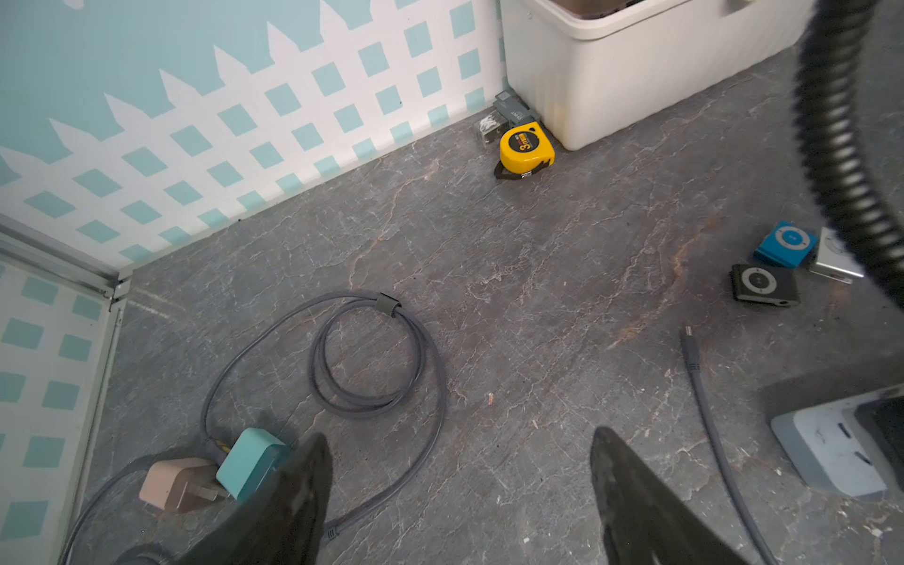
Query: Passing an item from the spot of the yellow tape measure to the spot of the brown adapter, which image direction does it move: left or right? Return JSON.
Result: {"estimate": "left"}
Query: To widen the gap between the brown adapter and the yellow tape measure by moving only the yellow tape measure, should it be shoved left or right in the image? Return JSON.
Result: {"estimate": "right"}
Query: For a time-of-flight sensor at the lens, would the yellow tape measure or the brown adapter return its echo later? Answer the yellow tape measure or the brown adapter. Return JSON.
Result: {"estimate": "the yellow tape measure"}
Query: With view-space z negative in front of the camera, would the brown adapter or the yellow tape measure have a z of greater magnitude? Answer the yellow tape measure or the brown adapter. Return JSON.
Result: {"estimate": "the yellow tape measure"}
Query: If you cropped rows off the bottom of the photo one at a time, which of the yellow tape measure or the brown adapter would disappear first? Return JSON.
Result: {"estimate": "the brown adapter"}
